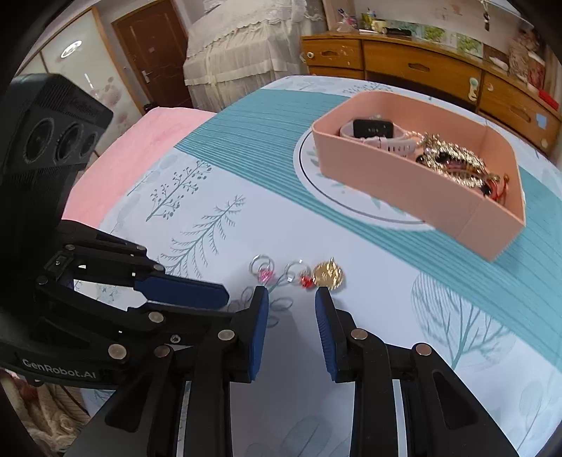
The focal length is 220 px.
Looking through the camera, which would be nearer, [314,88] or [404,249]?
[404,249]

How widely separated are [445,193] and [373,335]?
10.1 centimetres

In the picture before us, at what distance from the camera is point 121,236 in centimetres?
21.9

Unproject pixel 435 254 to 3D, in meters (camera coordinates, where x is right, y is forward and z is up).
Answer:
(0.102, 0.127, -0.009)

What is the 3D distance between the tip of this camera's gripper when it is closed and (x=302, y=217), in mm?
68

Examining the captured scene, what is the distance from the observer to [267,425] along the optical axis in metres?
0.092

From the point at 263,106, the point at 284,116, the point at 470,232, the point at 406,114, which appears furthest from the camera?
the point at 263,106

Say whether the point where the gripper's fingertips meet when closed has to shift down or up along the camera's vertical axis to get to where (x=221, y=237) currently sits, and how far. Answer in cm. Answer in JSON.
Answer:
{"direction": "up", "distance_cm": 3.9}

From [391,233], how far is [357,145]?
2.65 inches

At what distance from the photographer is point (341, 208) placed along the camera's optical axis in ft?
0.541

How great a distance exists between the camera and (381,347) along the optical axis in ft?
0.227

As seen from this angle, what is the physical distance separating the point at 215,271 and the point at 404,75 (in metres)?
0.934

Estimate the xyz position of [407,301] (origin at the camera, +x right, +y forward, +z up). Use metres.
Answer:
(0.073, 0.116, -0.038)

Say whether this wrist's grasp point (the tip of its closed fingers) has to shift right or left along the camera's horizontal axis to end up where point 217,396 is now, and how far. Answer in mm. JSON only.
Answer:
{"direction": "left", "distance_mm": 22}

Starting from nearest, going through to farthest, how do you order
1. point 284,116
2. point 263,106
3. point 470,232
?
point 470,232 → point 284,116 → point 263,106

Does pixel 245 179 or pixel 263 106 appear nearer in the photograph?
pixel 245 179

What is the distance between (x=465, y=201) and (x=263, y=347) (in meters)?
0.157

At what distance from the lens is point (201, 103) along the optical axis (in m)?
1.772

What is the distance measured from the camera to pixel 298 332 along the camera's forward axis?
0.122 m

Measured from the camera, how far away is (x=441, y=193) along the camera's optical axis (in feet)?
0.368

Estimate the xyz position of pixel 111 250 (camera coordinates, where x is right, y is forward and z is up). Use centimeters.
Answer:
(-10.9, 9.8, -0.6)

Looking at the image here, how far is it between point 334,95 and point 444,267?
31.9 cm

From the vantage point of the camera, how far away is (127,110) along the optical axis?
5.002ft

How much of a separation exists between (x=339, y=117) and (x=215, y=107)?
187.7 cm

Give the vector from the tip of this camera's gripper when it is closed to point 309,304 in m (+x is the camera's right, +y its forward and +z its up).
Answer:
(0.011, 0.001, -0.003)

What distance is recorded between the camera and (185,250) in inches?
6.98
